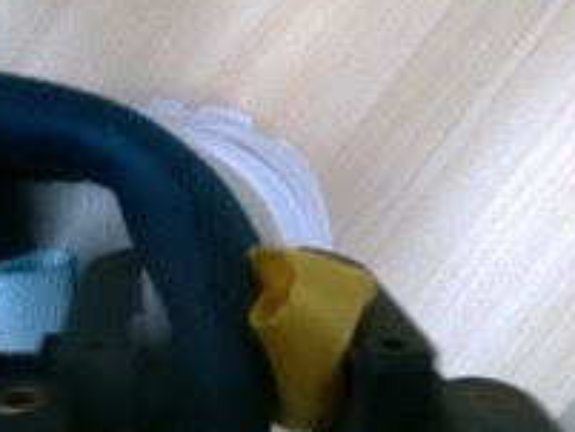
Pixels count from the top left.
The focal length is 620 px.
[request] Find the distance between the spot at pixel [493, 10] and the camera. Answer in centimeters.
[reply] 19.5
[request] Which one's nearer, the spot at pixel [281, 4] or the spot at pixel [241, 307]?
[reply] spot at pixel [241, 307]
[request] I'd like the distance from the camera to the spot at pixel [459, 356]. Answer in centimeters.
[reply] 20.1
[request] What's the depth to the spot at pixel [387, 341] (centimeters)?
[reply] 8.4
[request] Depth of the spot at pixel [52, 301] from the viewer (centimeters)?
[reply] 9.8
